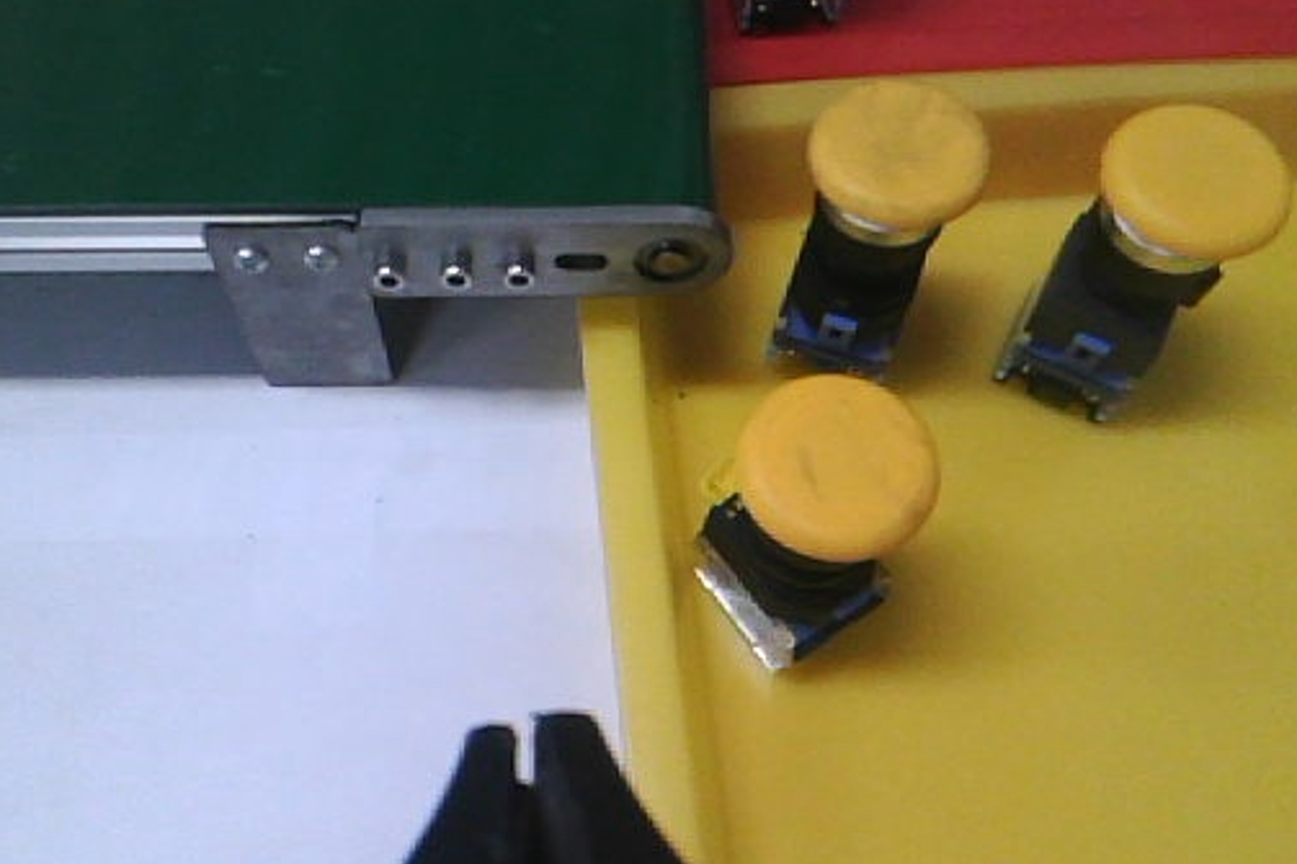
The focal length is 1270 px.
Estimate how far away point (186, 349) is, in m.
0.341
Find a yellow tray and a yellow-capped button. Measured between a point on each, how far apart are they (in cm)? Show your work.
Yellow tray: at (1035, 824), depth ~ 28.1 cm
Yellow-capped button: at (834, 457), depth ~ 23.7 cm
Gap across the image ~ 9.7 cm
Depth gap = 28.1 - 23.7 = 4.4 cm
Total distance = sqrt(gap across the image**2 + depth gap**2) = sqrt(9.7**2 + 4.4**2) = 10.7 cm
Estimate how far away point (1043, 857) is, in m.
0.278
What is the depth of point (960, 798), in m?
0.284
